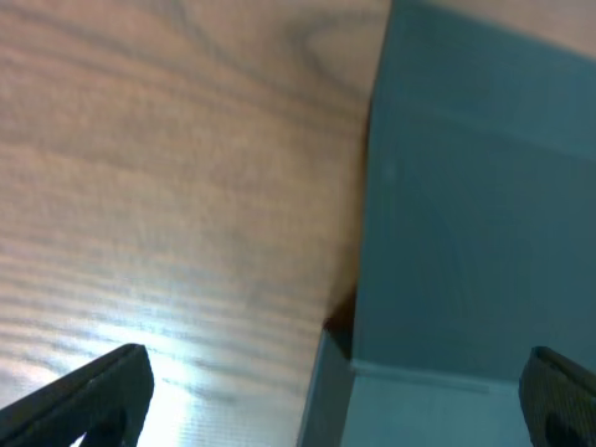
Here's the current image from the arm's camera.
From the lens, the surface at column 142, row 412 is about 9.7cm away.
The camera sees the surface at column 225, row 190 at a depth of 27.2cm.
From the viewpoint of this photo, the surface at column 559, row 26 is 29.3cm away.
In camera coordinates, the surface at column 380, row 134 has a depth of 26.8cm.
The real-world distance between the surface at column 559, row 26 and the surface at column 380, row 134 is approximately 17.5cm.
